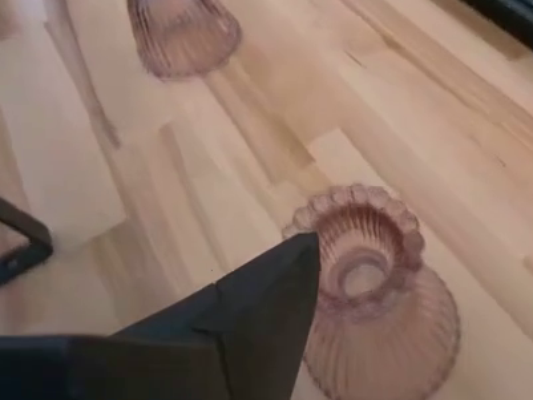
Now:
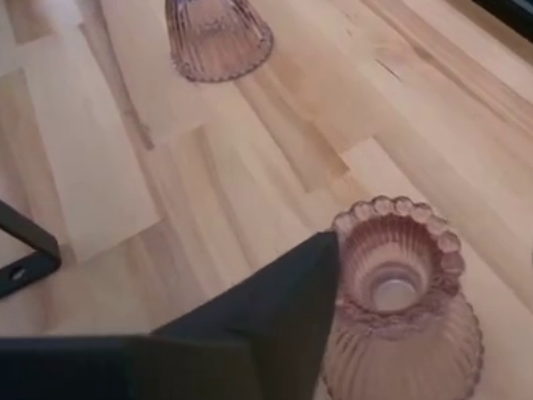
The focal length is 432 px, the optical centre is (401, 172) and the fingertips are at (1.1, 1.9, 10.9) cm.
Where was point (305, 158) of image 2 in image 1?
[270, 151]
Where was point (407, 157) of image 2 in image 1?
[372, 146]
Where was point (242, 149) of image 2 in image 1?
[209, 144]
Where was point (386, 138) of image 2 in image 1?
[351, 128]
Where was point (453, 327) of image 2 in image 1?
[425, 301]
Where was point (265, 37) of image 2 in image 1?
[231, 31]
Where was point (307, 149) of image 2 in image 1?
[273, 142]
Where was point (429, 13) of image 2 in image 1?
[400, 3]
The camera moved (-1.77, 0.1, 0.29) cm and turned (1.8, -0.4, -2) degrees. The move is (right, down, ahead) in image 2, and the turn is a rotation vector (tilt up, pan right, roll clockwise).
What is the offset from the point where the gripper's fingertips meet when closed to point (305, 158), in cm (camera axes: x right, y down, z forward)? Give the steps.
Match in image 1: (270, 151)
Lens distortion: small
Without the rotation = (270, 151) rotated by (-1.8, 0.4, 2) degrees = (274, 160)
Disparity in x = 274 − 305 = -31 px
Pixels from centre = 274 − 401 = -127 px
Depth = (focal length × move right − pixels from centre × move ahead) / disparity = (432 × (-1.77) − (-127) × 0.29) / (-31) = (-764.64 − (-36.83)) / (-31) = -727.81 / (-31) = 23.5 cm
Right of the camera = (x − centre x) × depth / focal length = (305 − 401) × 23.5 / 432 = -5.2 cm
Down from the camera = (y − centre y) × depth / focal length = (158 − 172) × 23.5 / 432 = -0.8 cm
Offset = (right, down, depth) − fingertips = (-5.2, -0.8, 23.5) − (1.1, 1.9, 10.9) = (-6.3, -2.7, 12.6) cm
Would the fingertips close on that exact spot? no
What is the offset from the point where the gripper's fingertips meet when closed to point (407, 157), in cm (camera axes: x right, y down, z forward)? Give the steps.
Match in image 1: (372, 146)
Lens distortion: small
Without the rotation = (372, 146) rotated by (-1.8, 0.4, 2) degrees = (376, 159)
Disparity in x = 376 − 407 = -31 px
Pixels from centre = 376 − 401 = -25 px
Depth = (focal length × move right − pixels from centre × move ahead) / disparity = (432 × (-1.77) − (-25) × 0.29) / (-31) = (-764.64 − (-7.25)) / (-31) = -757.39 / (-31) = 24.4 cm
Right of the camera = (x − centre x) × depth / focal length = (407 − 401) × 24.4 / 432 = 0.3 cm
Down from the camera = (y − centre y) × depth / focal length = (157 − 172) × 24.4 / 432 = -0.8 cm
Offset = (right, down, depth) − fingertips = (0.3, -0.8, 24.4) − (1.1, 1.9, 10.9) = (-0.8, -2.7, 13.5) cm
Would the fingertips close on that exact spot? no
